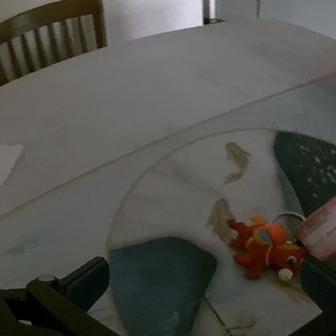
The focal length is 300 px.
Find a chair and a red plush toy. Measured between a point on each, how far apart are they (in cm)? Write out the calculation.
Chair: at (45, 38), depth ≈ 88.9 cm
Red plush toy: at (264, 245), depth ≈ 18.0 cm
Offset across the image ≈ 86.1 cm
Depth offset = 88.9 - 18.0 = 70.9 cm
Straight-line distance = sqrt(offset across the image^2 + depth offset^2) = sqrt(86.1^2 + 70.9^2) = 111.5 cm
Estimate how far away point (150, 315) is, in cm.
16.2
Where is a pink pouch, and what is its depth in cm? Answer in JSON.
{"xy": [330, 231], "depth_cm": 17.5}
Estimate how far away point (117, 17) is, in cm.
100.9
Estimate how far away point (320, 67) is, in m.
0.399
